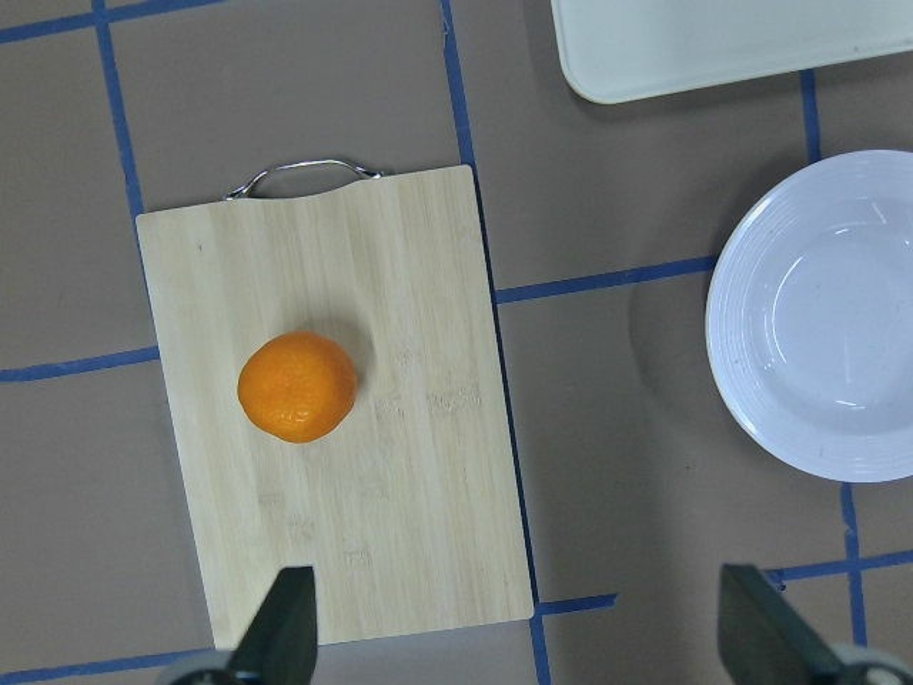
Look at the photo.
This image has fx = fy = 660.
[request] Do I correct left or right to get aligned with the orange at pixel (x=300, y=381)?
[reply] left
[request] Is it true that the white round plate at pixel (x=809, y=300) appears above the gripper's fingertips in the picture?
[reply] yes
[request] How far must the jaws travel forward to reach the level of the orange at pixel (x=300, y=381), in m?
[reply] 0.253 meters
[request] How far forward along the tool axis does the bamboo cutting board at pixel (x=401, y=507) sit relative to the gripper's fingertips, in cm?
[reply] 31.9 centimeters
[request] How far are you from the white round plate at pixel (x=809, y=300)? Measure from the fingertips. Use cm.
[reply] 40.0 centimeters
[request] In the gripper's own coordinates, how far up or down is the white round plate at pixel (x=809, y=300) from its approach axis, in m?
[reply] up 0.054 meters
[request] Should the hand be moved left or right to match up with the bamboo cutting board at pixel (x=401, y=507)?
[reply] left
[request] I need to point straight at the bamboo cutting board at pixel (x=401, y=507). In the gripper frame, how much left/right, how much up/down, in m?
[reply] left 0.058 meters / down 0.099 meters
